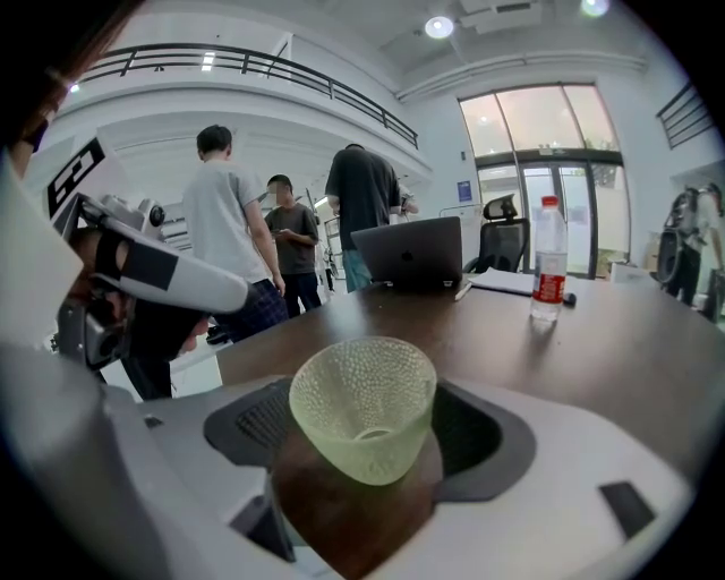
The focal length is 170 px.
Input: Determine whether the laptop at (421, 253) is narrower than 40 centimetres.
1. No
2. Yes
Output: 2
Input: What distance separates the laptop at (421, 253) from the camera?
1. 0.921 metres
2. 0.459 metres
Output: 2
